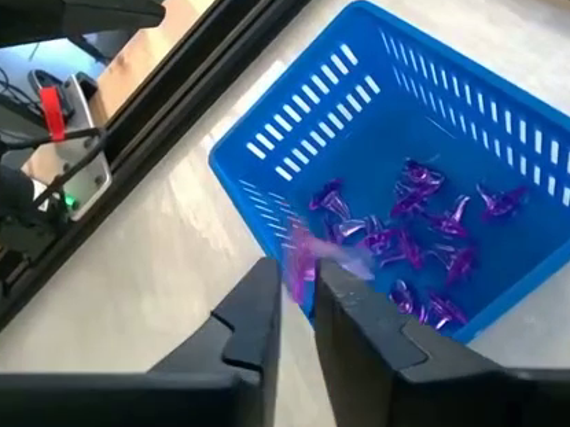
**Question:** Find the depth of pixel (69, 122). In cm, please.
**Answer:** 43.3

**Question:** How far back from the lens is pixel (364, 309)? In cm, please.
**Answer:** 7.9

**Question:** What's the depth of pixel (519, 62) in this frame? In cm, please.
**Answer:** 22.8

**Question:** Is pixel (532, 44) less than 10 cm away from where the picture was taken?
**Answer:** No

**Question:** Is it more than 50 cm from the camera to pixel (467, 172)?
**Answer:** No

**Question:** How big is the depth gap between pixel (100, 339) and pixel (396, 33)? In cm, please.
**Answer:** 11.9

**Question:** Between pixel (532, 44) and pixel (396, 33), how far is it? In cm, please.
**Answer:** 7.6

**Question:** Distance between pixel (467, 172) and pixel (69, 122) please
In cm, please.
**Answer:** 37.8

